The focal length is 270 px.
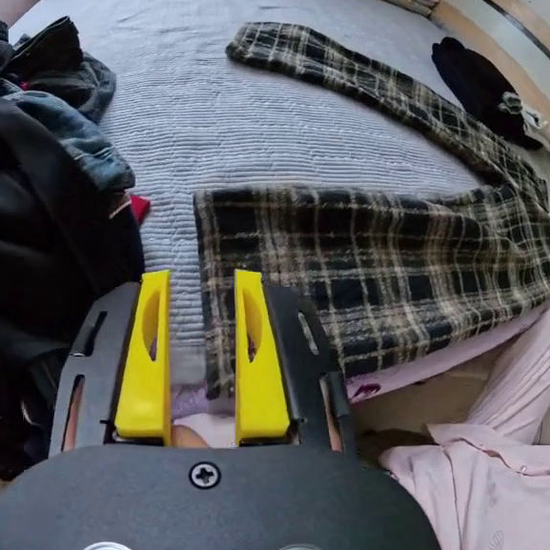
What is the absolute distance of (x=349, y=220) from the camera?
0.364 meters

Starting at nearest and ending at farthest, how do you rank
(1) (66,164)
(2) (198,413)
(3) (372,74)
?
(1) (66,164)
(2) (198,413)
(3) (372,74)

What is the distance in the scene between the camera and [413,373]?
36.8 centimetres

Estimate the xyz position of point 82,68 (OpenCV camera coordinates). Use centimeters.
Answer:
(-32.9, -38.5, 30.9)

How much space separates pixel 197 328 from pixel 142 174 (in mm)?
233

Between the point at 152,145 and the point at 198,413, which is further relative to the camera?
the point at 152,145

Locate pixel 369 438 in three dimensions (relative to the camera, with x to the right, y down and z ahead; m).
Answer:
(0.290, 0.461, 0.680)

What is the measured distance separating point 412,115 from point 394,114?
49 mm

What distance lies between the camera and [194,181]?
0.352m

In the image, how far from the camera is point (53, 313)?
154 millimetres

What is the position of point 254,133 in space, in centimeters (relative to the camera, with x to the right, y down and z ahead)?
(-2.5, -23.3, 40.8)

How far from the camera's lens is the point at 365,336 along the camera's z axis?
0.335 metres

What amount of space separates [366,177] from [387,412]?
83.3 centimetres

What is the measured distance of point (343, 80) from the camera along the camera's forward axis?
0.515 m

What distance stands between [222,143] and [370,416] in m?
0.953

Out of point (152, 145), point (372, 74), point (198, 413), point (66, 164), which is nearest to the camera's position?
point (66, 164)

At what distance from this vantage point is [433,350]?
0.356 metres

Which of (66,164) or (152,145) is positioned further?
(152,145)

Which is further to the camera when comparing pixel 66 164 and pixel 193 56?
pixel 193 56

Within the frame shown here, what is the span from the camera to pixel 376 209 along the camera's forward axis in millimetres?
369

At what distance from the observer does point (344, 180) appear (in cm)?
41.7

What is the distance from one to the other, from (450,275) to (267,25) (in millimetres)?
713

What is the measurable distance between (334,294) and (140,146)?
0.361 metres
